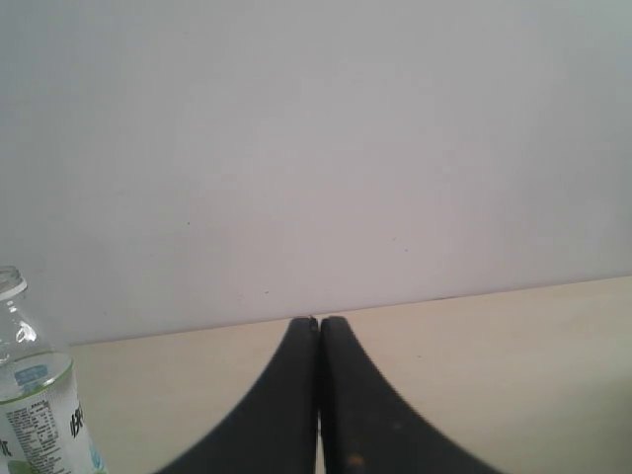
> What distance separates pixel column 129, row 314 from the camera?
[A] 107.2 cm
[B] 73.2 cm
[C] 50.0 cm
B
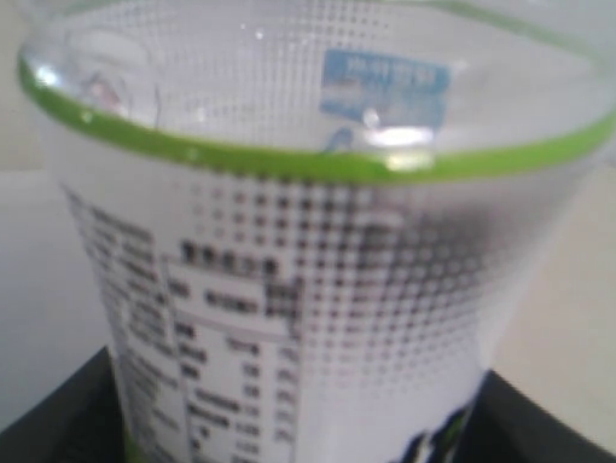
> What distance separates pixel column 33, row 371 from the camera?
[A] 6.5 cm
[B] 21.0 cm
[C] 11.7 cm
B
